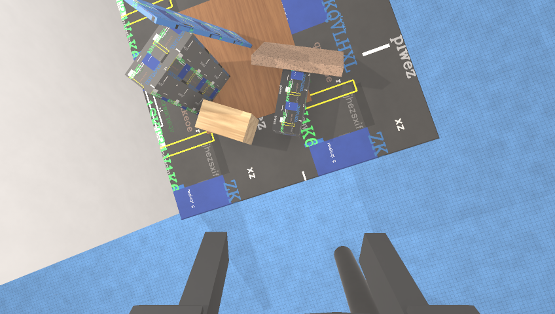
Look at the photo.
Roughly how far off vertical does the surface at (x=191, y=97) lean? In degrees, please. About 0°
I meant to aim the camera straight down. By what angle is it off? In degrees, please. About 7°
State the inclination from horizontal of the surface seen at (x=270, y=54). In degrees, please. About 49°
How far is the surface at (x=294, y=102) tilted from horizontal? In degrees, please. About 0°
